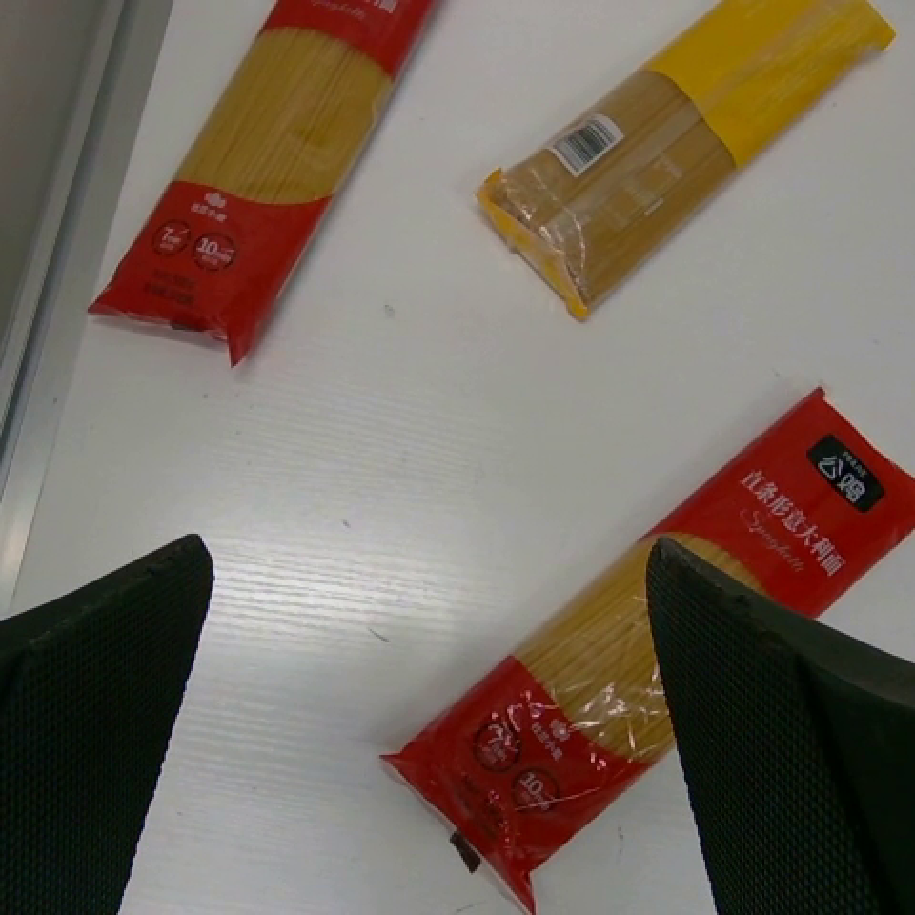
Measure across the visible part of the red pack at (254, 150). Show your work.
Physical size: about 7.4 cm
Edge pixels: (208, 122), (332, 198)
Size in pixels = sqrt((332 - 208)^2 + (198 - 122)^2) = 145 px
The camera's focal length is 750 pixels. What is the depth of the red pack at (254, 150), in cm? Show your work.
Distance from the camera = focal length * physical size / size in pixels = 750 * 7.4 / 145 = 38.3 cm
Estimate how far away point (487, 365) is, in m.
0.396
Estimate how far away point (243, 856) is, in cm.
33.5
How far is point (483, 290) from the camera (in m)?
0.405
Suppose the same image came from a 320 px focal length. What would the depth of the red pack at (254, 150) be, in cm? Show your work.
Distance from the camera = focal length * physical size / size in pixels = 320 * 7.4 / 145 = 16.3 cm
